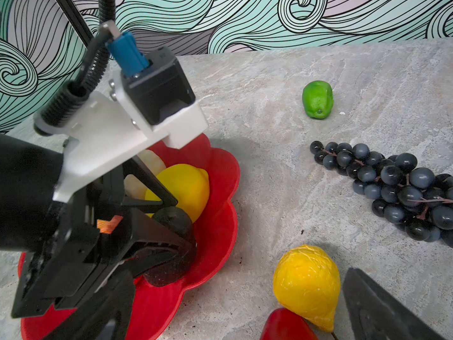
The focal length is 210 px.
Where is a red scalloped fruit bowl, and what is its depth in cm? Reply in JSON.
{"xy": [215, 227], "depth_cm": 24.0}
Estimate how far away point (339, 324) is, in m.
0.185
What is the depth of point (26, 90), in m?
0.628
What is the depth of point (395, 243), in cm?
21.7
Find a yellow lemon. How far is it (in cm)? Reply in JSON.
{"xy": [306, 285], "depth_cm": 16.6}
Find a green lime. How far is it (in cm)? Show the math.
Location: (317, 96)
Edges: (316, 81), (319, 118)
Span in the image = √((319 - 316)² + (118 - 81)²) = 37 px
Physical span ≈ 5.7 cm
Depth = focal length × physical span / span in the image = 210 × 5.7 / 37 = 32.4 cm
